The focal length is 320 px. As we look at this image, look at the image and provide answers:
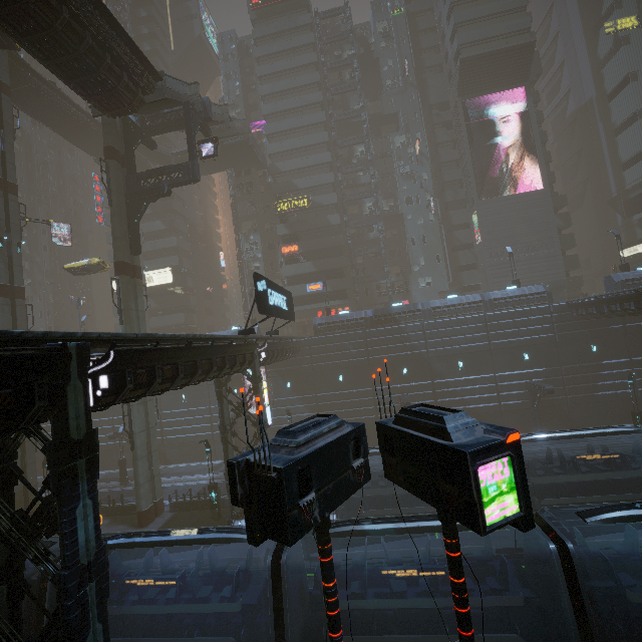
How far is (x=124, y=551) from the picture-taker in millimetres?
20438

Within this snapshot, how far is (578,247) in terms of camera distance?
66.0 meters

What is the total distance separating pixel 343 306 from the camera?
46.6 meters

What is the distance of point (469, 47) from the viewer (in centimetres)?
4169

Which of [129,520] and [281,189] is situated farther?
[281,189]

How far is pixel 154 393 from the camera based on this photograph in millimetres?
11836

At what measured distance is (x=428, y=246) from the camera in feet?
149

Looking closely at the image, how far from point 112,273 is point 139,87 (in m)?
37.9

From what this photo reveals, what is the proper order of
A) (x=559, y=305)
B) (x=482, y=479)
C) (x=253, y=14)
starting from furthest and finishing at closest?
(x=253, y=14) > (x=559, y=305) > (x=482, y=479)

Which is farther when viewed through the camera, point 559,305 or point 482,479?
point 559,305

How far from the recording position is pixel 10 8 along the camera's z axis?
14.4 m

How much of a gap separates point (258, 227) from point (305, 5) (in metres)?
32.9

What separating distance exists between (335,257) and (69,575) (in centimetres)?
4026

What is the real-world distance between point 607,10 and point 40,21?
78178 mm

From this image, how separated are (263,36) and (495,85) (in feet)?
111

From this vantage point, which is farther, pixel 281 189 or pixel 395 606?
pixel 281 189

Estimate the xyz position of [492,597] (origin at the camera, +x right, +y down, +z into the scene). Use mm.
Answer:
(4779, 7722, 8969)

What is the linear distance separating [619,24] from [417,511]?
253 ft

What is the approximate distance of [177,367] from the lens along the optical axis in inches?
474

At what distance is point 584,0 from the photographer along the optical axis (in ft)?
182

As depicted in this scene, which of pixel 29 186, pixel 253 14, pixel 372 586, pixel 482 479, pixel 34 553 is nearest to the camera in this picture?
pixel 482 479

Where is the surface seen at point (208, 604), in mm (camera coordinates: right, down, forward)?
(-3554, 8925, 10109)

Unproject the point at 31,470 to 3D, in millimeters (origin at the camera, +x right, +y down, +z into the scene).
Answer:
(-23159, 12001, 25688)
